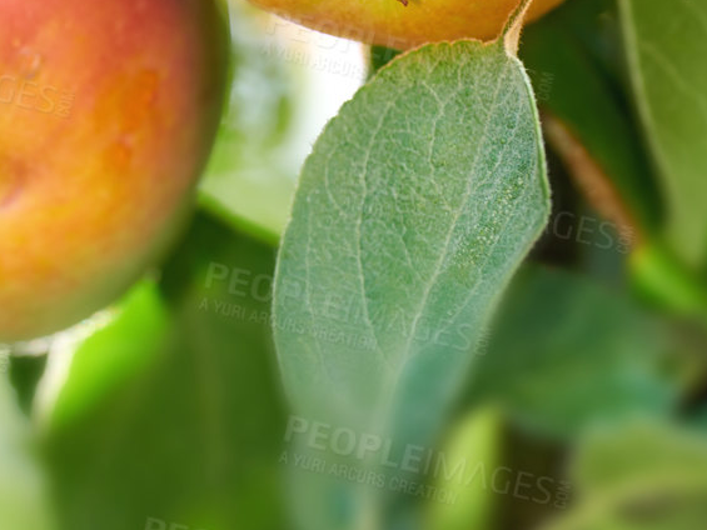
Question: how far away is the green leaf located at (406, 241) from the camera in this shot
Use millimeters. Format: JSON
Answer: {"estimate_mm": 356}

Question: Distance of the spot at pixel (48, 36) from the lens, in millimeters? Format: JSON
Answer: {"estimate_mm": 403}

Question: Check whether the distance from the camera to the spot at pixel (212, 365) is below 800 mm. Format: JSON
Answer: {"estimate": true}

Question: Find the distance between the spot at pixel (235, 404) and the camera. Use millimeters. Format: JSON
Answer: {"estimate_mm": 523}

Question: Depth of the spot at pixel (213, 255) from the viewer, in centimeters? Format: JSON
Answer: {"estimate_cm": 47.3}

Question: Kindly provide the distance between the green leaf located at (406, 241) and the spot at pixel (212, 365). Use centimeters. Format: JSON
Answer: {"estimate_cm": 16.7}

